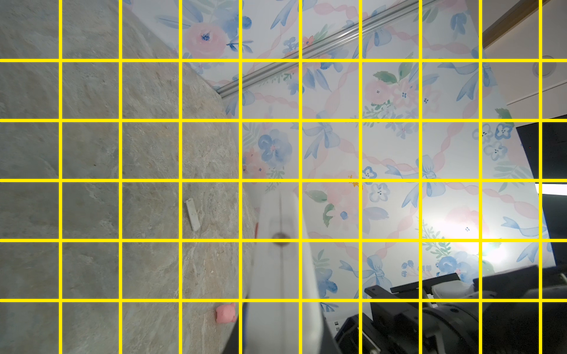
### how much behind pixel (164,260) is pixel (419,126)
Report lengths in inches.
16.1 inches.

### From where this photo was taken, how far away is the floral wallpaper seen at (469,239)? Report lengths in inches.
27.4 inches.

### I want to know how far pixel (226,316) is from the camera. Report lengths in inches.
15.1 inches.

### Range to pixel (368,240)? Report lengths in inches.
29.8 inches.

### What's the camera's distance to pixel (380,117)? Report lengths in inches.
29.4 inches.

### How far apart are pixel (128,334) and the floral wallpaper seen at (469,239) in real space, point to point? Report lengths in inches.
38.1 inches.

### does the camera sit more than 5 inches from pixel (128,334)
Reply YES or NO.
YES.

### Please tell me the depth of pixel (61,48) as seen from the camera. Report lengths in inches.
10.1 inches.

